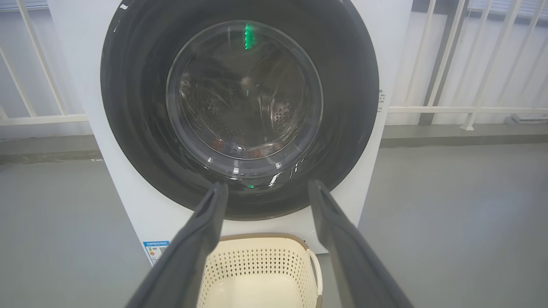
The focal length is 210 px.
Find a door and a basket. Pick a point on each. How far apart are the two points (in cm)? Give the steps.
Door: pixel (137, 106), depth ≈ 35.0 cm
Basket: pixel (257, 261), depth ≈ 54.5 cm
Difference in the image plane ≈ 41.1 cm
Depth difference = 54.5 - 35.0 = 19.5 cm
Total distance = √(difference in the image plane² + depth difference²) = √(41.1² + 19.5²) = 45.5 cm
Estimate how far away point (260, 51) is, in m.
0.365
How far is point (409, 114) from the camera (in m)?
1.320
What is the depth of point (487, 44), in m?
1.053
